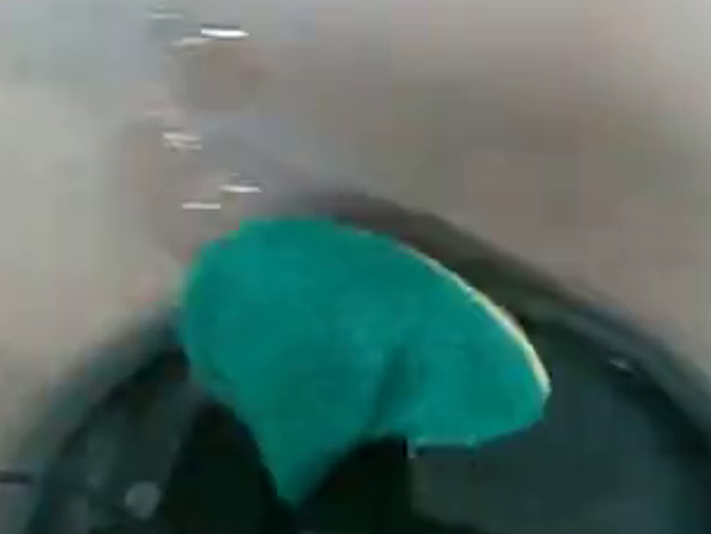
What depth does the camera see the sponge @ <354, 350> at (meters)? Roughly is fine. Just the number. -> 0.14
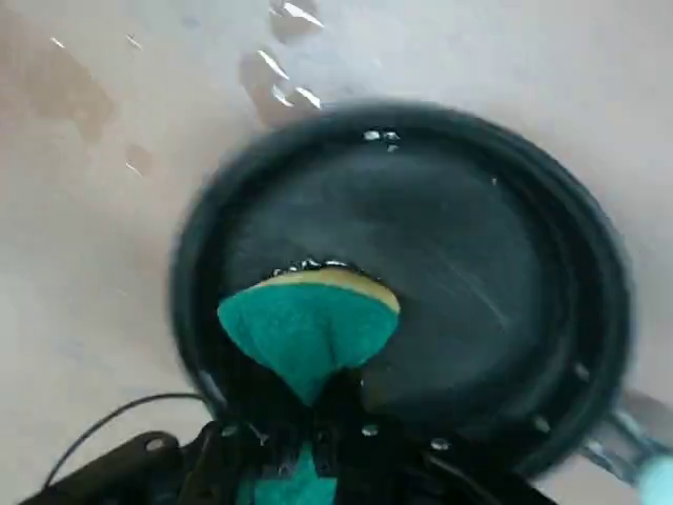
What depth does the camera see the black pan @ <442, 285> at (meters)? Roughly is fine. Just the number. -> 0.16
